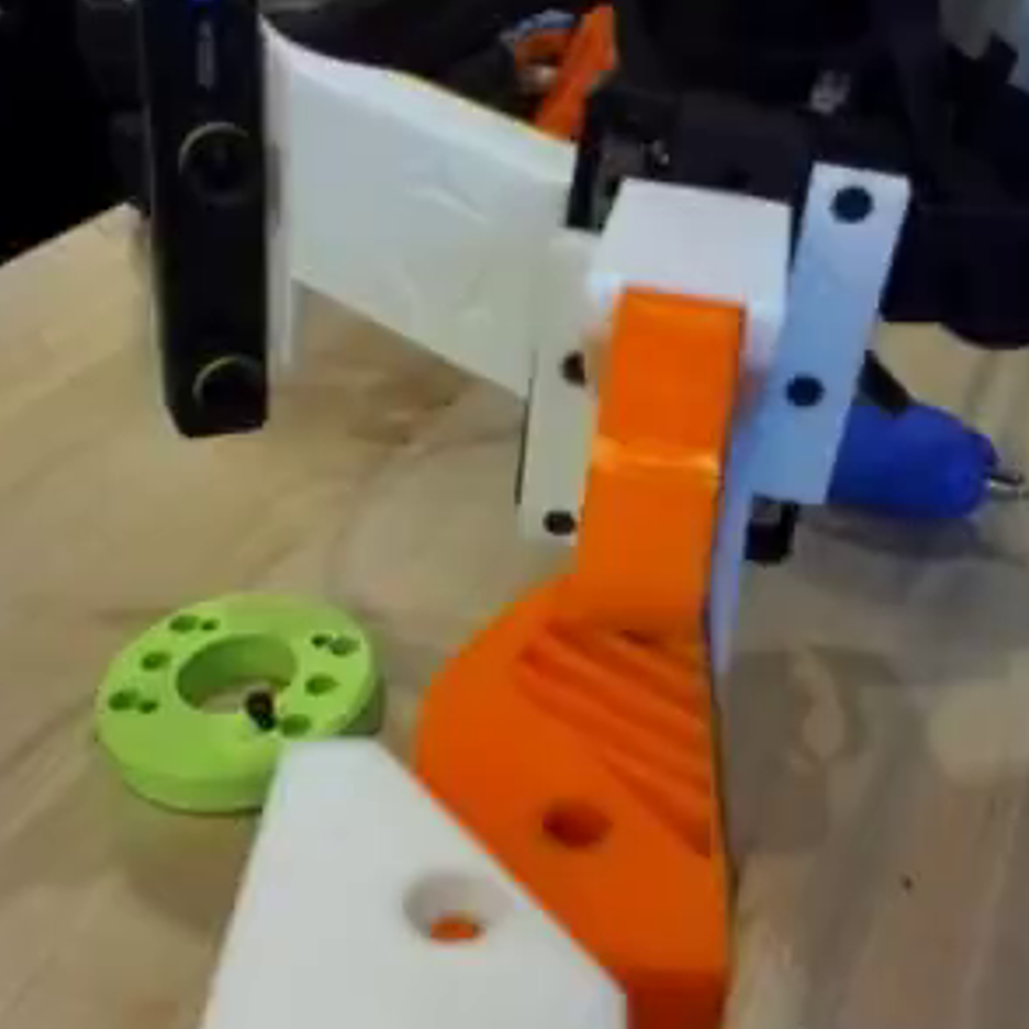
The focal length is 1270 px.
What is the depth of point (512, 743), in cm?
16.3
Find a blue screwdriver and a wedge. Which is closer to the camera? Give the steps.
Blue screwdriver: pixel (915, 474), depth ≈ 47.7 cm
Wedge: pixel (624, 747), depth ≈ 16.5 cm
Comparison: 16.5 < 47.7
Closer: wedge
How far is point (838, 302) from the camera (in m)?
0.252
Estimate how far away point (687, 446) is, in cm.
18.5
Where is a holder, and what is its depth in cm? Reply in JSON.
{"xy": [218, 754], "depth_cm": 37.8}
